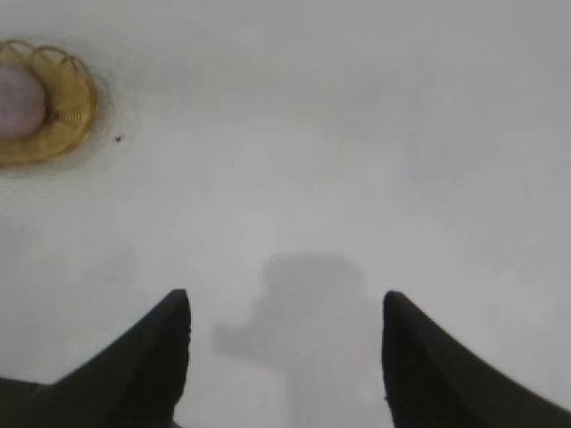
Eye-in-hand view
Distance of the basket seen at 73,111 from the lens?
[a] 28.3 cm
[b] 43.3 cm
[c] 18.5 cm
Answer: b
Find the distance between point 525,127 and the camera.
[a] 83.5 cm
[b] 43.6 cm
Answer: b
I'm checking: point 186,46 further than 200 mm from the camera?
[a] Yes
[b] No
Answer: a
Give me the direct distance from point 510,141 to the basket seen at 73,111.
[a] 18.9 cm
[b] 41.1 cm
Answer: b
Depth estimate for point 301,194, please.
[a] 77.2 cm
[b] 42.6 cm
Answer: b
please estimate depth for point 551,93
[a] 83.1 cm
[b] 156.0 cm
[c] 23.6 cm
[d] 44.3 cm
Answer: d
